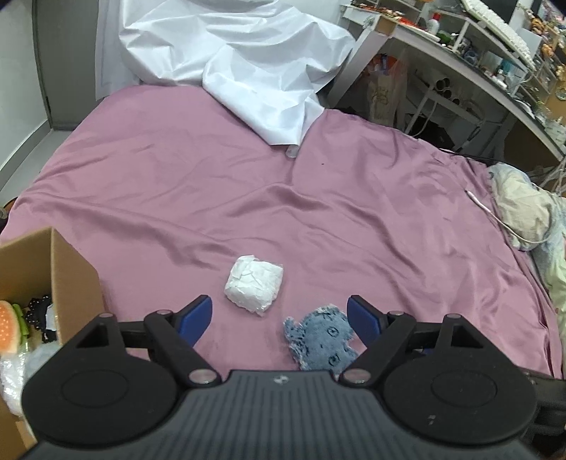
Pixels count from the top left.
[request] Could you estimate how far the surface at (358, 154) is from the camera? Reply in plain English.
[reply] Looking through the camera, the surface at (358, 154) is about 392 millimeters away.
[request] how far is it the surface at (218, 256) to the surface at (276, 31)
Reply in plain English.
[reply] The straight-line distance between the surface at (218, 256) and the surface at (276, 31) is 560 millimeters.
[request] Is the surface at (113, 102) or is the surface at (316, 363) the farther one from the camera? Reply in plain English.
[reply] Between the surface at (113, 102) and the surface at (316, 363), the object deeper in the scene is the surface at (113, 102).
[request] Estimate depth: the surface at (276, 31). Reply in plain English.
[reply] The surface at (276, 31) sits 485 millimeters from the camera.
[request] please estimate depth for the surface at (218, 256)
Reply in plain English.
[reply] The image puts the surface at (218, 256) at a depth of 248 millimeters.
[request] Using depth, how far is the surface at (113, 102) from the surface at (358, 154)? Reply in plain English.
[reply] The actual distance between the surface at (113, 102) and the surface at (358, 154) is close to 456 millimeters.
